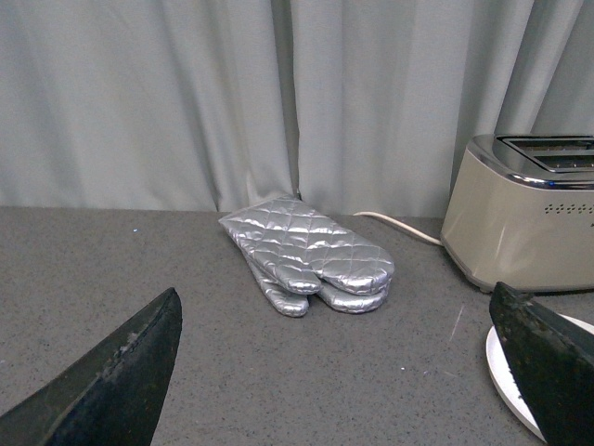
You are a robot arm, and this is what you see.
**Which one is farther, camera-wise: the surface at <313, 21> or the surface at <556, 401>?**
the surface at <313, 21>

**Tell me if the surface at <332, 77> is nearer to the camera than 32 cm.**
no

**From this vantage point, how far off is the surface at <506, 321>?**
9.1 cm

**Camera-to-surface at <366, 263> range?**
49.4 cm

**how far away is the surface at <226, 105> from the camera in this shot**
59.0 cm

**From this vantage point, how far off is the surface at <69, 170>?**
64.5 cm

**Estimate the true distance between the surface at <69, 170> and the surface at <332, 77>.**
47.9 cm

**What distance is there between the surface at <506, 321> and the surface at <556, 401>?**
2.0 cm

